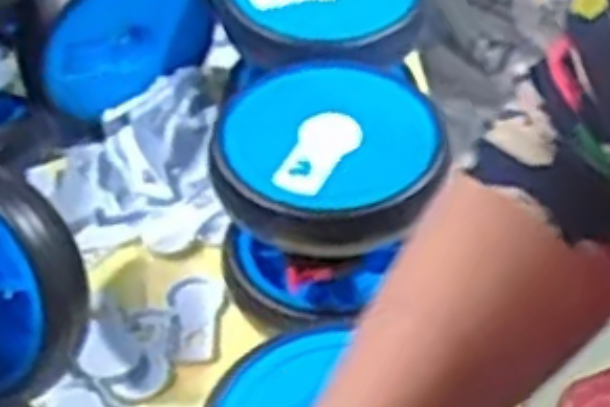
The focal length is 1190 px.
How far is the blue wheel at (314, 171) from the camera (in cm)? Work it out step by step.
Opposite edges: (209, 159), (450, 159)
Actual size ≈ 13.6 cm
Size in the image = 450 − 209 = 241 px
Distance = focal length × actual size ÷ size in the image = 1190 × 13.6 ÷ 241 = 67.2 cm
